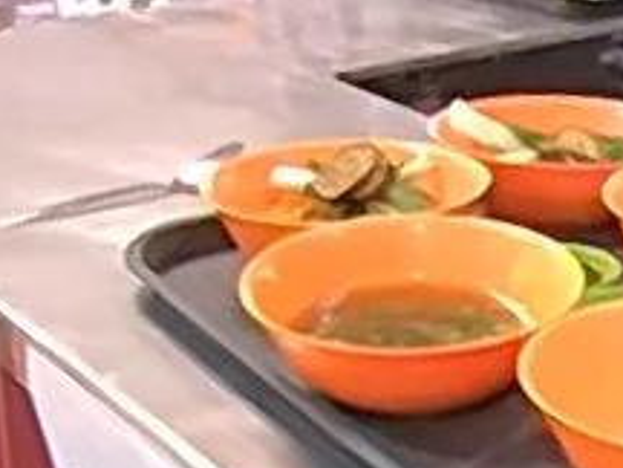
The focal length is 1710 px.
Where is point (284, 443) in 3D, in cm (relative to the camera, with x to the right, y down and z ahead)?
(-1.2, 9.5, 77.6)

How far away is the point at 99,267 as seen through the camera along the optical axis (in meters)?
0.964

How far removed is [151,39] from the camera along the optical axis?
1.368 metres

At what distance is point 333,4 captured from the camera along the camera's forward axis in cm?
162.2

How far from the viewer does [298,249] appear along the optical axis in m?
0.840

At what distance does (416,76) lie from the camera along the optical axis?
1.417 meters

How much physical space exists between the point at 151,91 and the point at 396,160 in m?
0.456

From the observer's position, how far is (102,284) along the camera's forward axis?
37.14 inches

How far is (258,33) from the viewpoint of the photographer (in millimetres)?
1512

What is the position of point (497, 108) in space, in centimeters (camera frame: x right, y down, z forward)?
(11.5, -7.8, 105.7)

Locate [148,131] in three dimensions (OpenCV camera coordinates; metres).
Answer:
(-0.129, -0.081, 1.372)

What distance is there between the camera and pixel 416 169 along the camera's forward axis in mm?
957

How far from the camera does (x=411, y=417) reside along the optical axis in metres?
0.759
